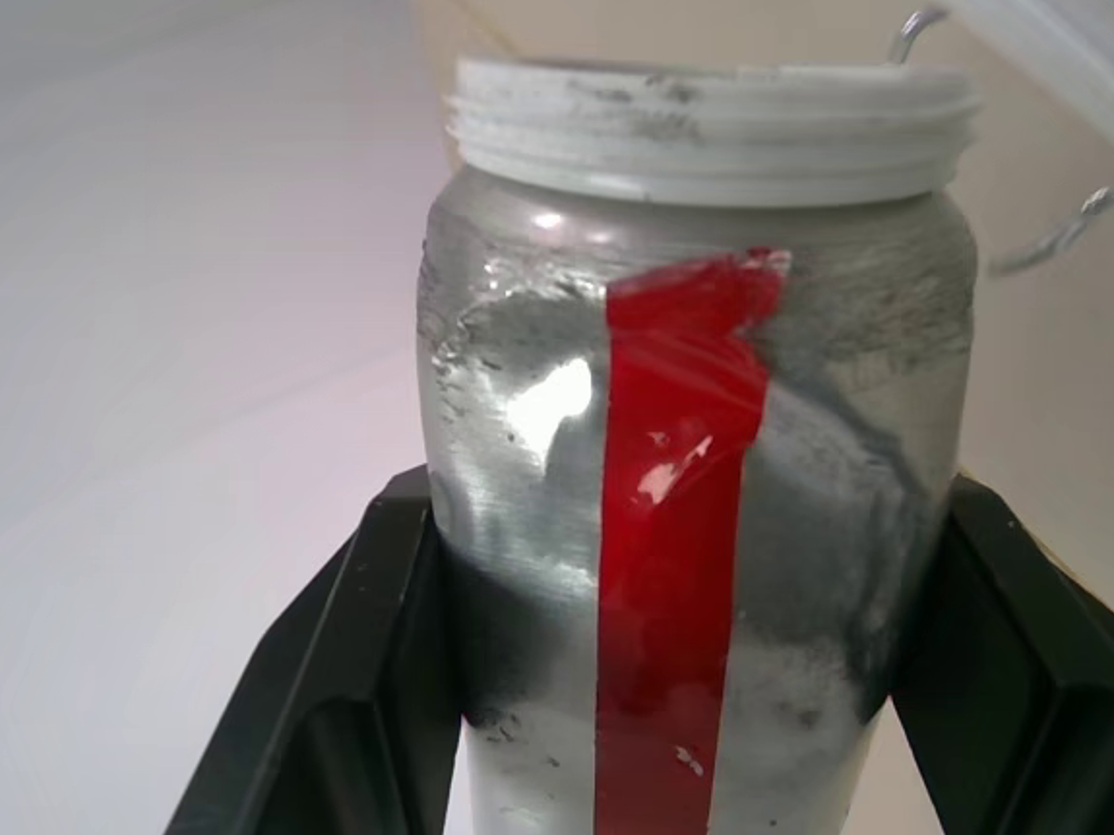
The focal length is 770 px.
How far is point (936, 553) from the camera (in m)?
0.073
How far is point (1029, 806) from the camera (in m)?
0.064
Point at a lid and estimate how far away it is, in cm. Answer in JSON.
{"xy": [748, 136], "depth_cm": 5.4}
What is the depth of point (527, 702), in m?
0.073
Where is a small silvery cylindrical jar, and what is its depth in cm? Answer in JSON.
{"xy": [696, 287], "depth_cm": 5.6}
